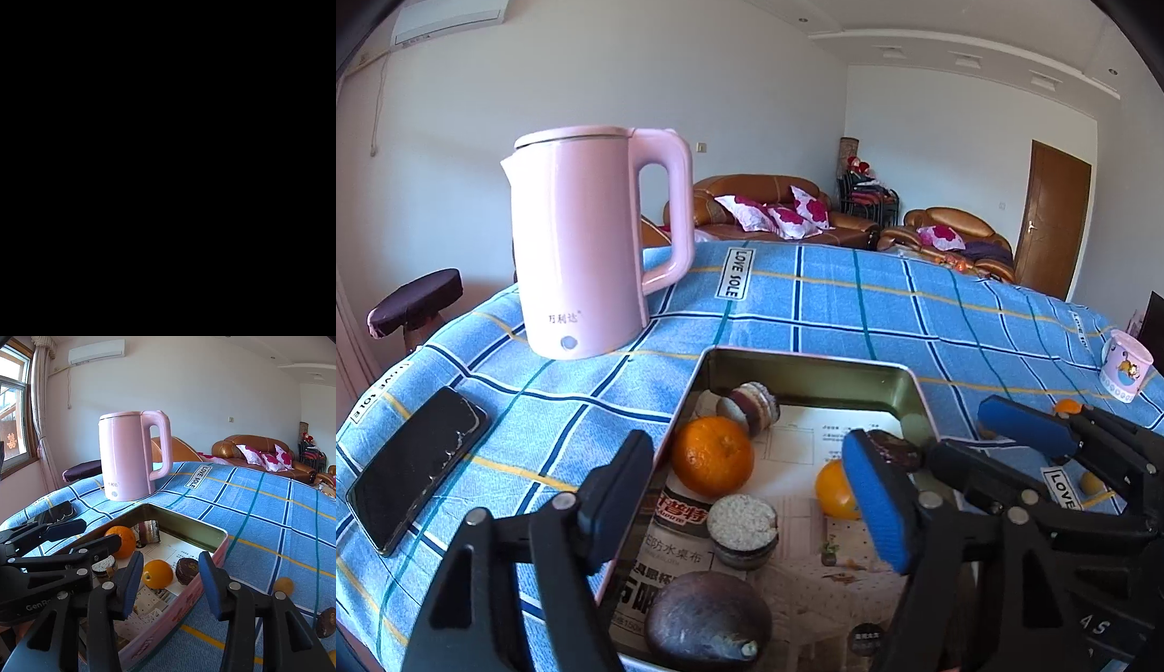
<question>Which object has the greater depth, the pink tin tray seen at column 810, row 360 or the whole dark fruit seen at column 709, row 621?</question>
<answer>Depth comparison of the pink tin tray seen at column 810, row 360 and the whole dark fruit seen at column 709, row 621: the farther is the pink tin tray.</answer>
<question>Is the pink kettle seen at column 590, row 241 or pixel column 686, row 629 the nearer one?</question>
<answer>Out of the pink kettle seen at column 590, row 241 and pixel column 686, row 629, closest to the camera is pixel column 686, row 629.</answer>
<question>Which is the closer of the two, pixel column 608, row 263 or pixel column 761, row 450?</question>
<answer>Out of pixel column 608, row 263 and pixel column 761, row 450, closest to the camera is pixel column 761, row 450.</answer>
<question>How far into the scene is pixel column 761, row 533, counting from the camera?</question>
<answer>Measured from the camera, pixel column 761, row 533 is 12.4 centimetres away.</answer>
<question>How far from the camera would you say pixel column 740, row 226 is?</question>
<answer>Along the camera's viewing axis, pixel column 740, row 226 is 224.6 centimetres out.</answer>
